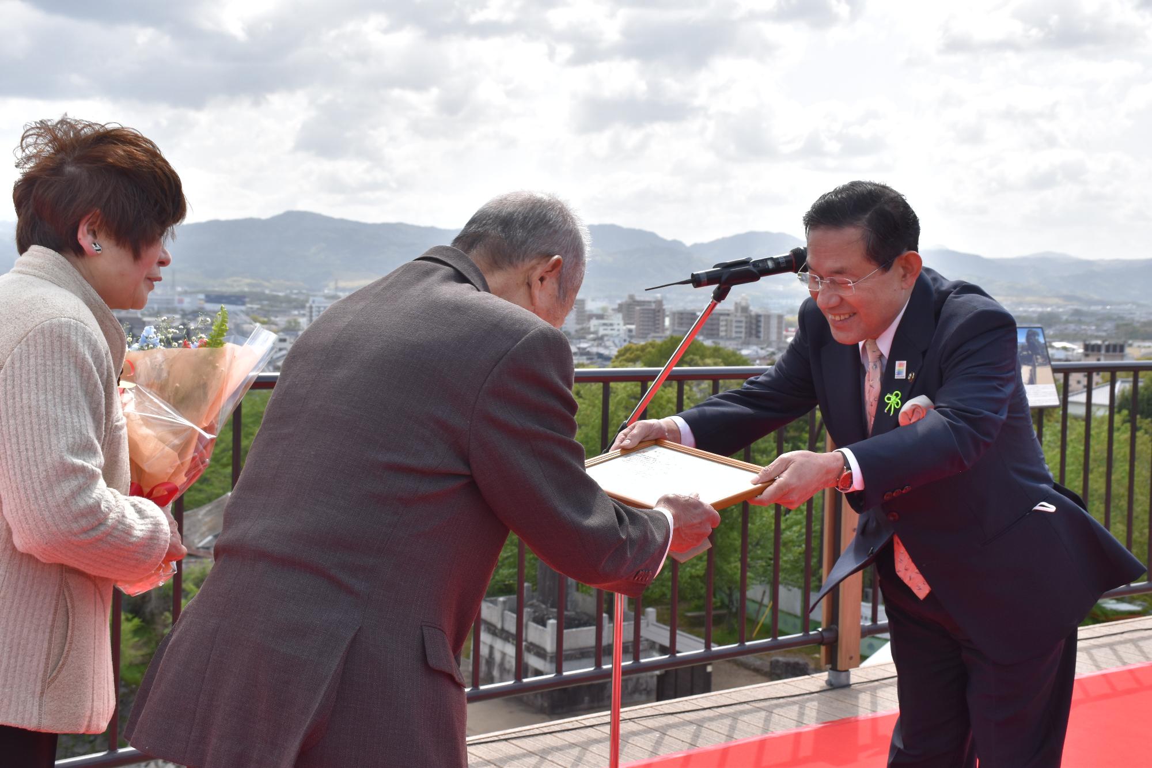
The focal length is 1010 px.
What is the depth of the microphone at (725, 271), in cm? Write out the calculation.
Opposite edges: (644, 289), (806, 258)
Physical size across the line of sight ≈ 39.5 cm
Size in the image = √((806 − 644)² + (289 − 258)²) = 165 px
Distance = focal length × physical size ÷ size in the image = 1010 × 39.5 ÷ 165 = 241.8 cm
